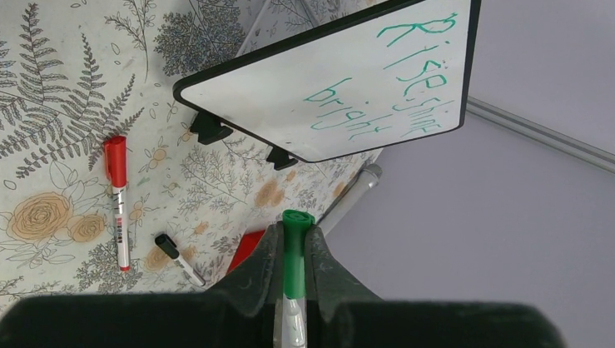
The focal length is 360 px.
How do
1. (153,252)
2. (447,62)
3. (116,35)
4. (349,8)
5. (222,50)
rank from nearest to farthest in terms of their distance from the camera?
1. (116,35)
2. (447,62)
3. (222,50)
4. (153,252)
5. (349,8)

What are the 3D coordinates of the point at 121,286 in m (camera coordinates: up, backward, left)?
(-0.113, -0.347, 0.186)

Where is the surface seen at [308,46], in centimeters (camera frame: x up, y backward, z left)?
(7.9, -22.6, 0.0)

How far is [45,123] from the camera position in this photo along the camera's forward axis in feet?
0.717

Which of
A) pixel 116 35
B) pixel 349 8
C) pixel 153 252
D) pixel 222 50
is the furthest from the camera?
pixel 349 8

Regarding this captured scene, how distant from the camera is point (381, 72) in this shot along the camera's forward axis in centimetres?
27.6

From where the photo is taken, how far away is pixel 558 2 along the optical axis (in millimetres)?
547

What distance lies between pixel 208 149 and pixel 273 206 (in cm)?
20.7

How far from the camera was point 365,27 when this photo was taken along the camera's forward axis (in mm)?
217

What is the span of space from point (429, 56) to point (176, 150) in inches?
8.86

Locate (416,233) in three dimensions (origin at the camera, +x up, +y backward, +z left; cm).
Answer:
(-13.7, -82.4, -25.0)

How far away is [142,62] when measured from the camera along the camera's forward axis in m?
0.254

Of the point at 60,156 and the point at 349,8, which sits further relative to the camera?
the point at 349,8

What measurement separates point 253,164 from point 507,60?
0.560 metres

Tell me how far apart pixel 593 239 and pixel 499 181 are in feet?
0.682

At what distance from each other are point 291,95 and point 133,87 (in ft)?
0.389

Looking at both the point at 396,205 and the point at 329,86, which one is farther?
the point at 396,205

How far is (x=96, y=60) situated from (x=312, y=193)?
0.459 m

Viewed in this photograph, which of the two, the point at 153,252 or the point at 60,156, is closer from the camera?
the point at 60,156

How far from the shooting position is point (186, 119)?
0.316m

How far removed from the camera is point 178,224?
1.232 ft

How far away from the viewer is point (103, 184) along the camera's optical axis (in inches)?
10.82

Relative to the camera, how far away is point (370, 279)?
81.4 centimetres
